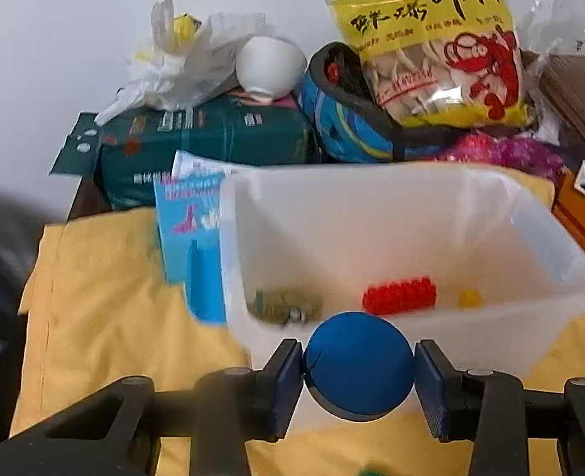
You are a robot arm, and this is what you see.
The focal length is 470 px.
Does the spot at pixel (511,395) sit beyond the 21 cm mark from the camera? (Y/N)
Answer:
N.
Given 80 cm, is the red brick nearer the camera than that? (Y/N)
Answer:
Y.
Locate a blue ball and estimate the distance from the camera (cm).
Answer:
(360,372), 14 cm
